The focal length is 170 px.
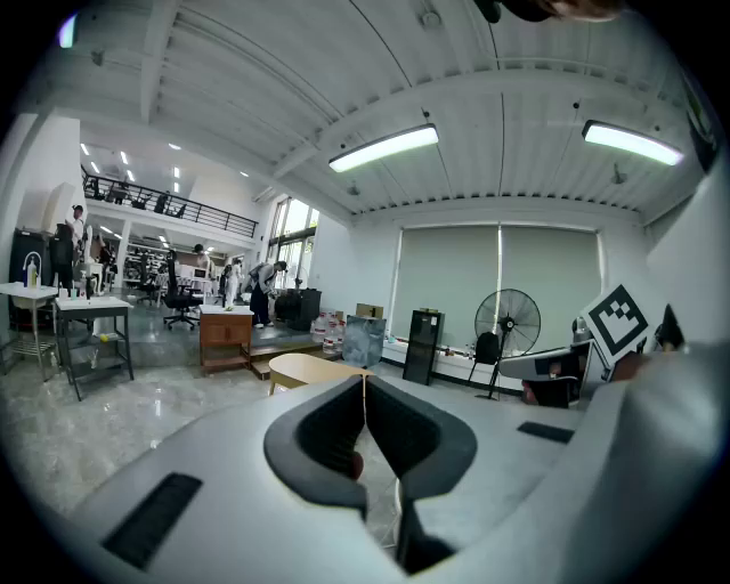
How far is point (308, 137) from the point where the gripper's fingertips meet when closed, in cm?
249.5

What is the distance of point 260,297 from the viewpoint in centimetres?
304.4

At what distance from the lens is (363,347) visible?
9.016 ft

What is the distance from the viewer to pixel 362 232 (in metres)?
3.693

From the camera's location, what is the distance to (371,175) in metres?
2.296

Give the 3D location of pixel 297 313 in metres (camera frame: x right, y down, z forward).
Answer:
(-1.402, 0.431, 3.404)

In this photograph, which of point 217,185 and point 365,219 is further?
point 217,185

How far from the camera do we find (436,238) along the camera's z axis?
2.992 m

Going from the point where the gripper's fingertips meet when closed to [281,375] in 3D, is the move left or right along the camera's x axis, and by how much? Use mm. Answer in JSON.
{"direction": "left", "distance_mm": 707}

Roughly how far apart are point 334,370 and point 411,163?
2623 millimetres

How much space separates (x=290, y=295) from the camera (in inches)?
135.13

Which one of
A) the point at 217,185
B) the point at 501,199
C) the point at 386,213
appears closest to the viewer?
the point at 501,199

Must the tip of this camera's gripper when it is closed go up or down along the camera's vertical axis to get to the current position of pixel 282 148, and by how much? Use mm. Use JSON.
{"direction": "up", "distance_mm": 1967}

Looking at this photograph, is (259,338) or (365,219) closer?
(259,338)

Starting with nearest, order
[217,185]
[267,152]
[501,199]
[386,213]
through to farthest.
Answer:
[267,152] < [501,199] < [386,213] < [217,185]

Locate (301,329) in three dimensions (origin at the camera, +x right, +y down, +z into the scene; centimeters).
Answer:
(-130.7, 75.9, 339.3)

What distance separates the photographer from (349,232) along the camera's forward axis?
3.893m

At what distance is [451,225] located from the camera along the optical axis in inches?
111.66

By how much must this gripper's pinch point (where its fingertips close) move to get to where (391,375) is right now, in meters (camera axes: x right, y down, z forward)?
(0.407, 1.269, 2.449)

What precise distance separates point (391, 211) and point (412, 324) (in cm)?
223.5

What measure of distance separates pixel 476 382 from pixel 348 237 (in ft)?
12.362

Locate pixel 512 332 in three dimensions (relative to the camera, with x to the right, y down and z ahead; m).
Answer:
(1.774, 0.488, 1.693)

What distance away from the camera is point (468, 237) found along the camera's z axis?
2.683m

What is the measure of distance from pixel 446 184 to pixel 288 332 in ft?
12.257

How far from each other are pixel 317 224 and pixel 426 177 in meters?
3.263

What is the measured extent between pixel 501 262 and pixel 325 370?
2959 mm

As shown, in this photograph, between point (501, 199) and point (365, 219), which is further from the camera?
point (365, 219)
